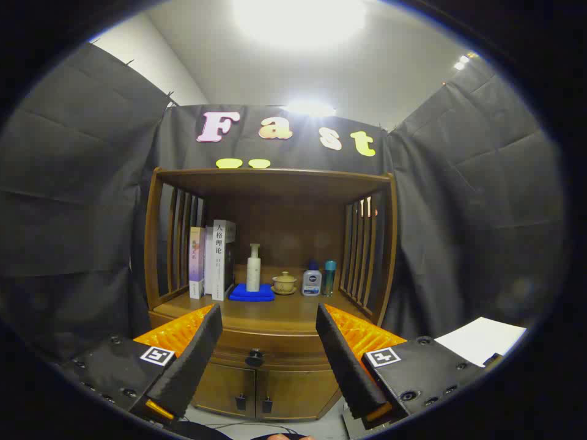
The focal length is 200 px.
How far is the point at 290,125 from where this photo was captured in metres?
1.345

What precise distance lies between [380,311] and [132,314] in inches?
45.20

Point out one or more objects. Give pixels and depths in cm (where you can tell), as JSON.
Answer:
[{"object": "blue cloth", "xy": [244, 295], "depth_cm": 54.0}, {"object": "small lidded cup", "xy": [284, 283], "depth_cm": 61.6}, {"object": "pale bottle", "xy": [253, 267], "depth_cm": 60.8}, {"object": "desk", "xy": [269, 311], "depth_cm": 47.2}, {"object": "white bottle", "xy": [311, 281], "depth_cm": 62.6}, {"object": "cabinet", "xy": [269, 379]}]

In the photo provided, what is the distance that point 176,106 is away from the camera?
1.100 metres

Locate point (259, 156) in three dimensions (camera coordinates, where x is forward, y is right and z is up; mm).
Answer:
(1224, -211, 476)

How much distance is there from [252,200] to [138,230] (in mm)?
675

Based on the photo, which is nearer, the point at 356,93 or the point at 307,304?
the point at 307,304

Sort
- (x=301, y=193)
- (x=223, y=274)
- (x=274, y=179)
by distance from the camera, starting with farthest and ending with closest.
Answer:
(x=301, y=193)
(x=223, y=274)
(x=274, y=179)

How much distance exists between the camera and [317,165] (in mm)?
1294

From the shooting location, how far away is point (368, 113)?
7.427 feet

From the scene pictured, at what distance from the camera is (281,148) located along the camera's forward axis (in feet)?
4.181

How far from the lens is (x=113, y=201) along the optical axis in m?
0.698

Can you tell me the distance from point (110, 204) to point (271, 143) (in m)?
1.081

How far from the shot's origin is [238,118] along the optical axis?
4.119 feet

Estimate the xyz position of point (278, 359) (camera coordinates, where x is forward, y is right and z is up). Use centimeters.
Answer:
(33.8, -2.4, -35.3)

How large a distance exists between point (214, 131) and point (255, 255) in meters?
1.082

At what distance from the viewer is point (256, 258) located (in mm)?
617

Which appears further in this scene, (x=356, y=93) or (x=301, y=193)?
(x=356, y=93)
